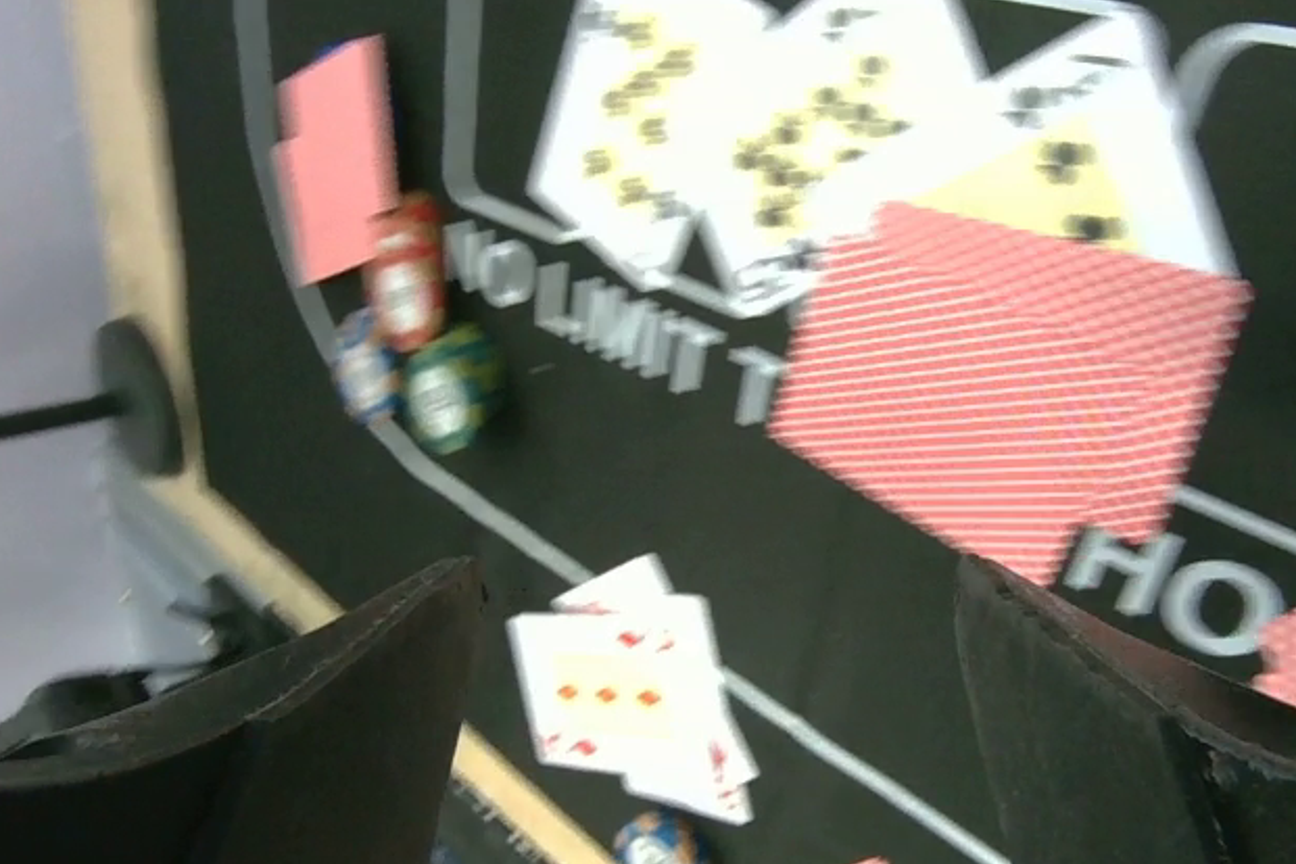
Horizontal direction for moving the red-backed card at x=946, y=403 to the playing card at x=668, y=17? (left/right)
left
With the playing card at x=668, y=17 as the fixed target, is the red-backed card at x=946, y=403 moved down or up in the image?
up
